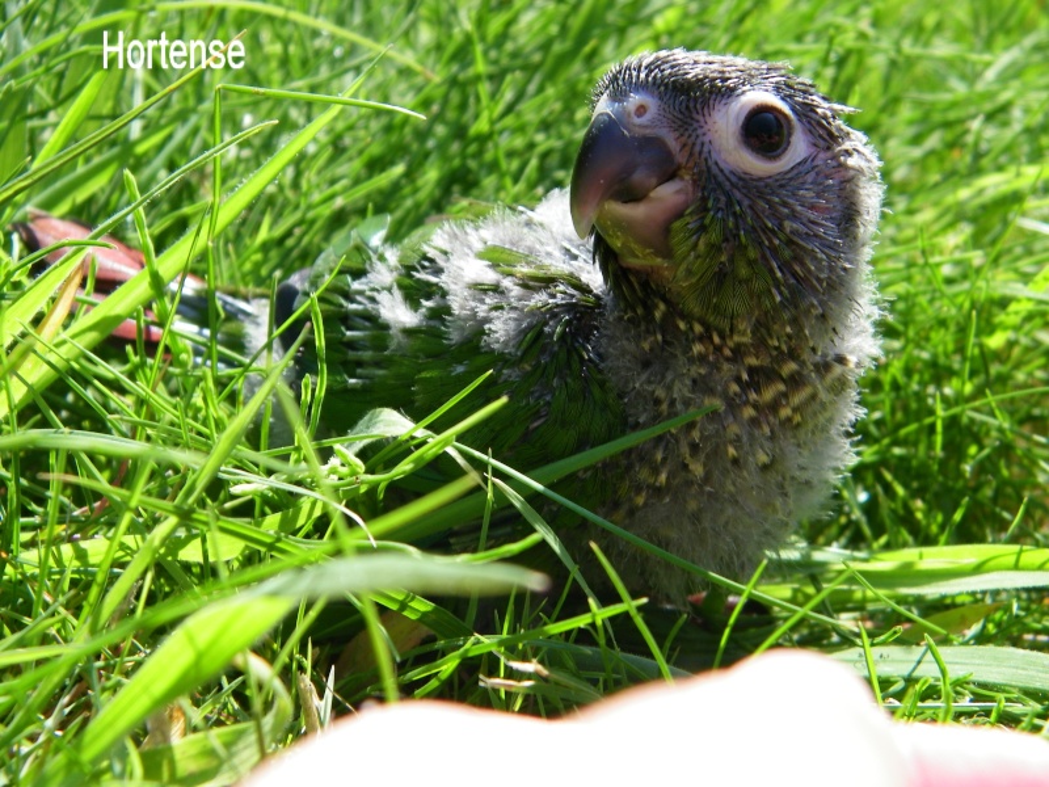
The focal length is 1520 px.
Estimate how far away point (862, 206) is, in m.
0.161
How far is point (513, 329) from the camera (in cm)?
15.5
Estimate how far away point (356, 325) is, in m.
0.167
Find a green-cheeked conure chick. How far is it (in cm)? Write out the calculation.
Pixel: (640, 312)
Opposite edges: (325, 396), (871, 249)
Apparent size = √((871 - 325)² + (396 - 249)²) = 565 px
Physical size ≈ 5.8 cm
Depth = focal length · physical size / apparent size = 1520 · 5.8 / 565 = 15.6 cm
